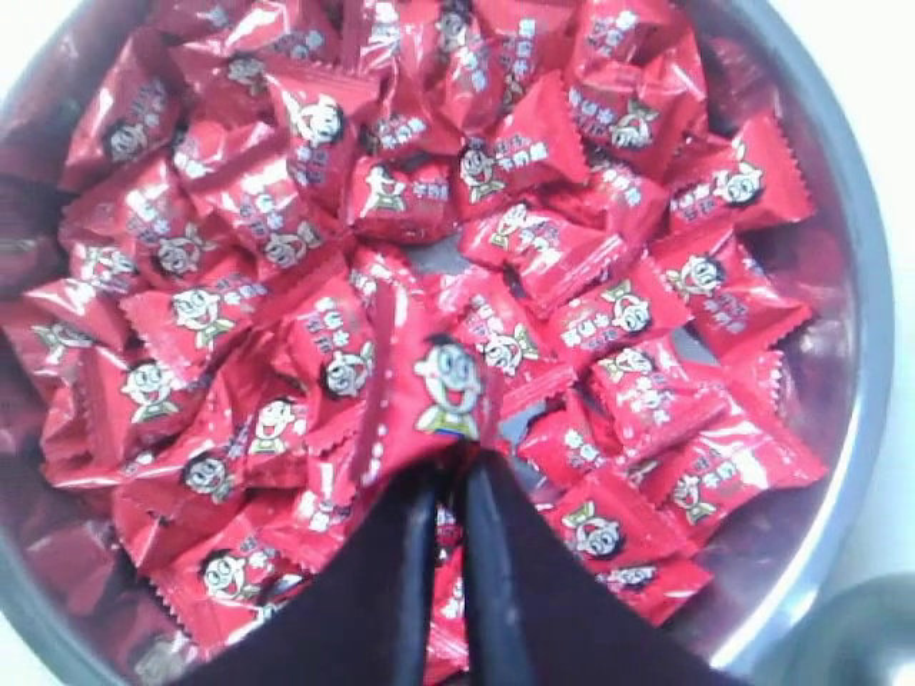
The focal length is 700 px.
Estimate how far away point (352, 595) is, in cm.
7.4
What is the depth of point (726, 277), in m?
0.190
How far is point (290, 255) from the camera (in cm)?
17.9
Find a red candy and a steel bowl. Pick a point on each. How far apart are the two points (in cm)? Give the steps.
Red candy: at (741, 315), depth ≈ 19.2 cm
Steel bowl: at (769, 560), depth ≈ 17.1 cm
Gap in the image plane ≈ 5.9 cm
Depth gap = 19.2 - 17.1 = 2.1 cm
Straight-line distance = sqrt(gap in the image plane^2 + depth gap^2) = sqrt(5.9^2 + 2.1^2) = 6.3 cm
